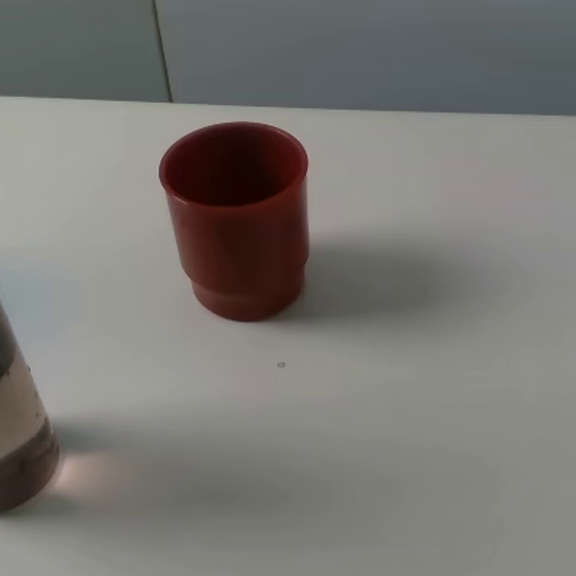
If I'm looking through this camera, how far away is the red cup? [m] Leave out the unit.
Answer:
0.519
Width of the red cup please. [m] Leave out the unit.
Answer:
0.075
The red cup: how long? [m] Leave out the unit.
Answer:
0.113
